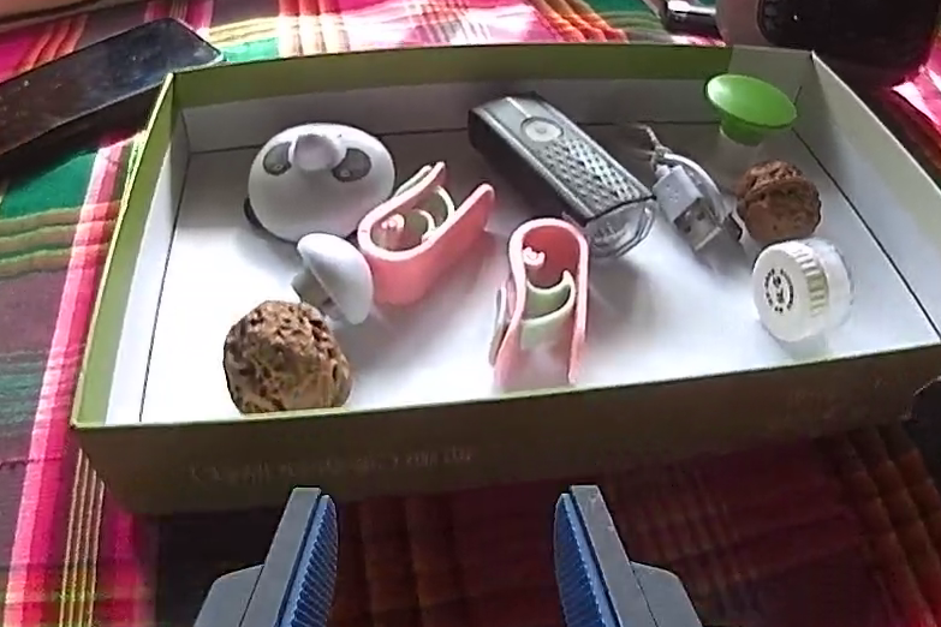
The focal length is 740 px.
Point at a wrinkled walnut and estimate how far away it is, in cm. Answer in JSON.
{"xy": [284, 354], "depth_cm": 15.6}
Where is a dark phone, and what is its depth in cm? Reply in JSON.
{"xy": [47, 118], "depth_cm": 25.8}
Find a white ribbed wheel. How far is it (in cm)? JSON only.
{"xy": [800, 288], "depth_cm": 17.6}
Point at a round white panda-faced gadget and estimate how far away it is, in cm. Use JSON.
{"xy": [320, 168], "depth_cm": 21.2}
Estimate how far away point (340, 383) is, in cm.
16.4
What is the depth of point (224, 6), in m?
0.353
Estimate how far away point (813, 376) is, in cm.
14.6
